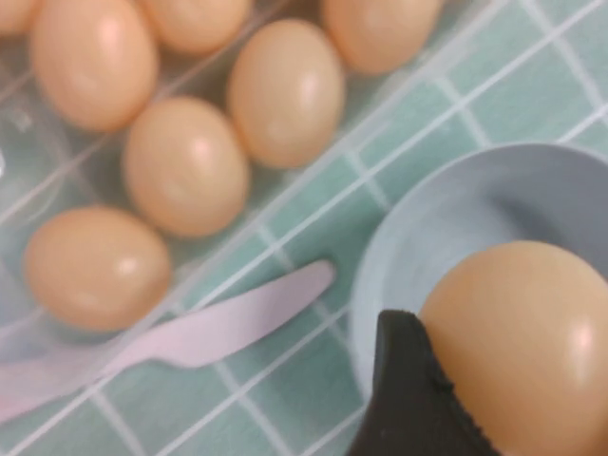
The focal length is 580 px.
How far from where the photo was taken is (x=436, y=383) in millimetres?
84

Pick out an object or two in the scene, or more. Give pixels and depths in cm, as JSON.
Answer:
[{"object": "egg", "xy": [518, 347], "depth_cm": 10.1}]

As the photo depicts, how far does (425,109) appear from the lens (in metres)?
0.257

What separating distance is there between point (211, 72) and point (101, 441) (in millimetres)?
167

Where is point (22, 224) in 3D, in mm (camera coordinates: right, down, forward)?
(-116, -4, 239)

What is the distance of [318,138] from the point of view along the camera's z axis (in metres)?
0.208

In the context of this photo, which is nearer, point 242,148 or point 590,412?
point 590,412

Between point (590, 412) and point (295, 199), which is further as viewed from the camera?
point (295, 199)

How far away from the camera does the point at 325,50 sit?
0.672 feet

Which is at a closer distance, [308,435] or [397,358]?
[397,358]

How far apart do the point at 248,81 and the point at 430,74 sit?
9.1 cm

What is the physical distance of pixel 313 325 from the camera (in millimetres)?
257

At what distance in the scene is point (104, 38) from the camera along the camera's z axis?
19.5 cm

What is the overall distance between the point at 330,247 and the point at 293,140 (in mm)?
66

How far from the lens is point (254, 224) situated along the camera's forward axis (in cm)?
24.7

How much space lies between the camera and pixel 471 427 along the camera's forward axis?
0.071m

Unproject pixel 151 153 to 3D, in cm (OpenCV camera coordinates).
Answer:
(-5.2, -2.7, 19.6)

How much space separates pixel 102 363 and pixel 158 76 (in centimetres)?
12.5
